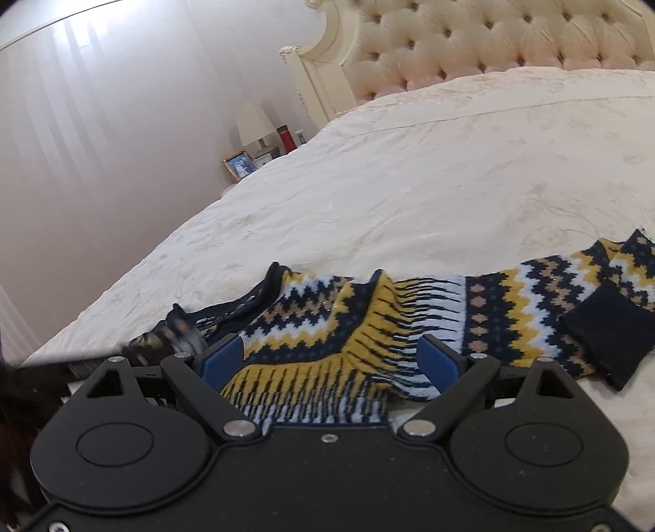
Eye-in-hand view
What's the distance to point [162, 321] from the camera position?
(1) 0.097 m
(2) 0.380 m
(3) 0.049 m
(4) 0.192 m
(2) 0.380 m
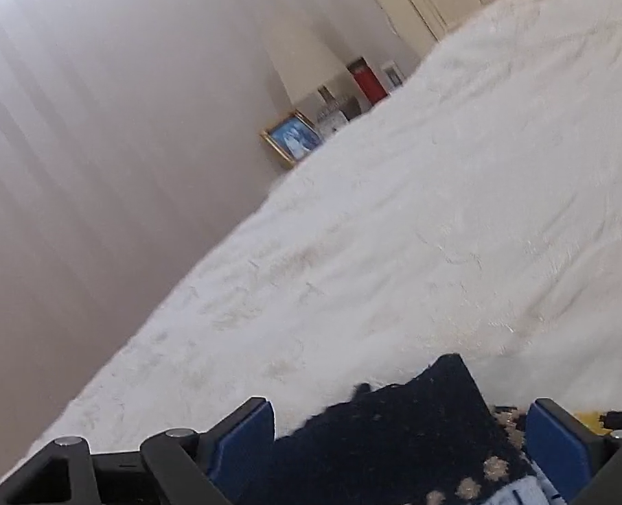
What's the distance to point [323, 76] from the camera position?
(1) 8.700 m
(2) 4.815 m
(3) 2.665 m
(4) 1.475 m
(4) 1.475 m
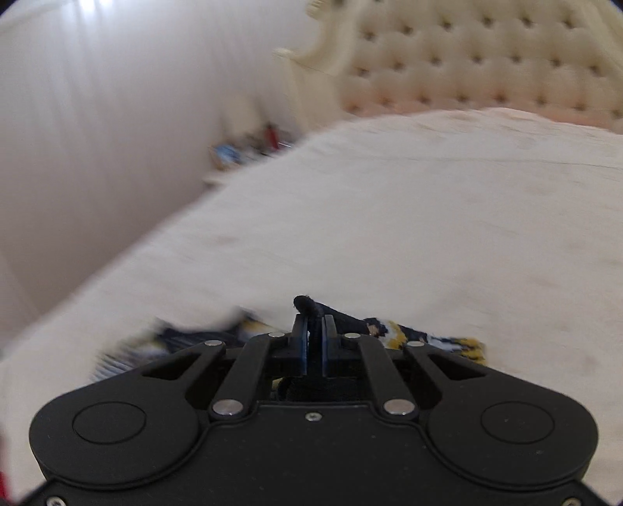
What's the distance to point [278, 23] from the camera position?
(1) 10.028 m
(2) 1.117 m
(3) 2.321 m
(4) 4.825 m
(2) 1.117 m
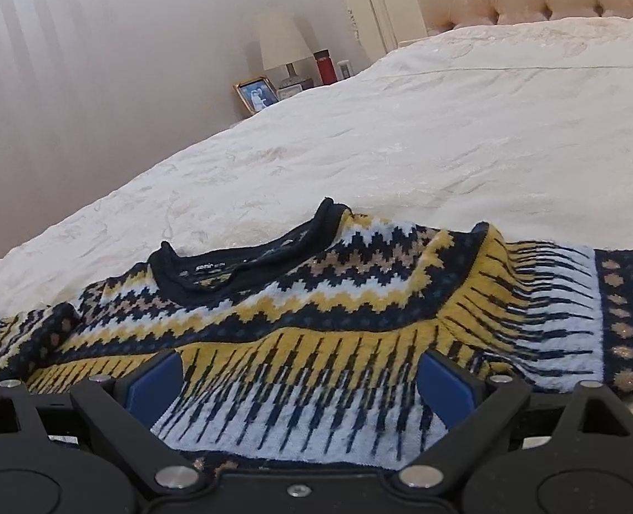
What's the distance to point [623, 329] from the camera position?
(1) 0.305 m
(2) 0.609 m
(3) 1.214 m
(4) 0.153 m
(4) 0.153 m
